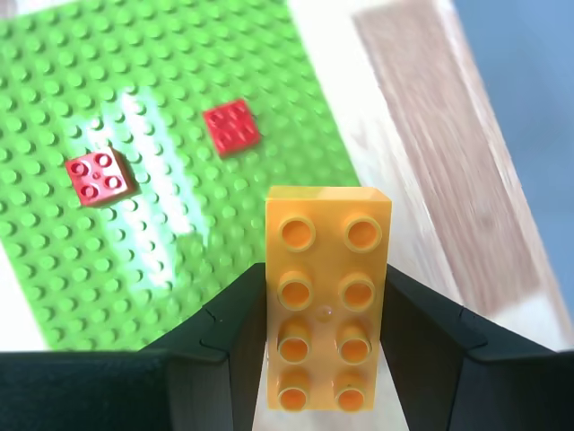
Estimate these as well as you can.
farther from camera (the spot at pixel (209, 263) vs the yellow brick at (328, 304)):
the spot at pixel (209, 263)
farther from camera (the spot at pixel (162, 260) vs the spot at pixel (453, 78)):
the spot at pixel (453, 78)
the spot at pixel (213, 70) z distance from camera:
27 cm
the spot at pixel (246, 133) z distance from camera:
26 cm
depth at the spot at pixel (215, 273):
27 cm
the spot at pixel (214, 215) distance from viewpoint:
27 cm
